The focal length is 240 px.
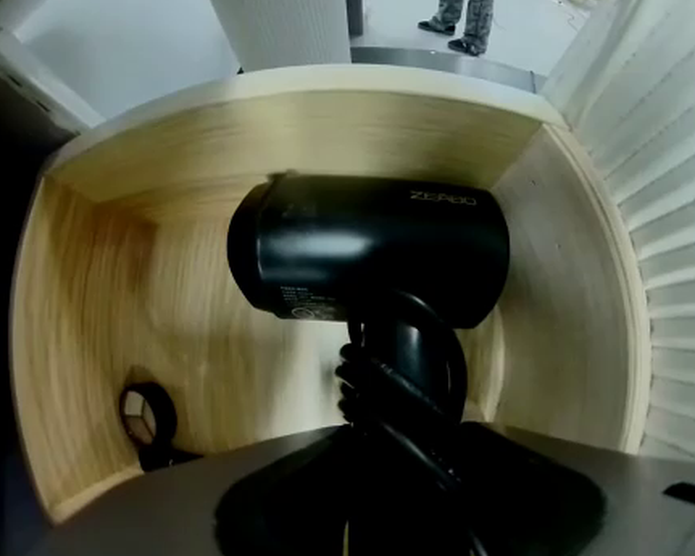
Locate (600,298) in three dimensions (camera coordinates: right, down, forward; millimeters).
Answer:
(94, 5, 61)

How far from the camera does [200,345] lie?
0.17 meters

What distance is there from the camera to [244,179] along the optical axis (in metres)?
0.14

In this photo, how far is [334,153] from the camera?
0.11 m

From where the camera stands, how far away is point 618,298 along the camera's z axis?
0.05 metres

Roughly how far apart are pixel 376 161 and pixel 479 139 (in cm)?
4.8

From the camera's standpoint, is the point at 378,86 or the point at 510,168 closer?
the point at 378,86

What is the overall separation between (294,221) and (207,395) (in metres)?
0.15

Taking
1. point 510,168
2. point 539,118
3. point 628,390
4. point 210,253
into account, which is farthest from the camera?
point 210,253

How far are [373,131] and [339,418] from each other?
164 mm

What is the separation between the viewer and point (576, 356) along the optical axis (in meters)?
0.07

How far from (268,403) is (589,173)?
213 millimetres

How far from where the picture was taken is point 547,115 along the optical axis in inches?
2.60

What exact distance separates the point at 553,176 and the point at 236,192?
170mm

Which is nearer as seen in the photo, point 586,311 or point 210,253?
point 586,311

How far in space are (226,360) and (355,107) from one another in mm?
169

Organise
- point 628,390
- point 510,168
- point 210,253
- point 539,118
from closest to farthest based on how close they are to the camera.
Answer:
1. point 628,390
2. point 539,118
3. point 510,168
4. point 210,253

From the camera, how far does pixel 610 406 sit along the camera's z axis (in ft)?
0.16

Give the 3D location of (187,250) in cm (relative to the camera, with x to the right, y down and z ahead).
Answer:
(-12.6, -2.3, 18.6)

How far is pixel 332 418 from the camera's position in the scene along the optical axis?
14.9 centimetres

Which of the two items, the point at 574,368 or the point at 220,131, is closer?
the point at 574,368

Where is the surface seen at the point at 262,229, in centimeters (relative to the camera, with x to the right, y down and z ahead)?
(-3.6, -2.1, 10.5)

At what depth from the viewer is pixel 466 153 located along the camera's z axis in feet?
0.32
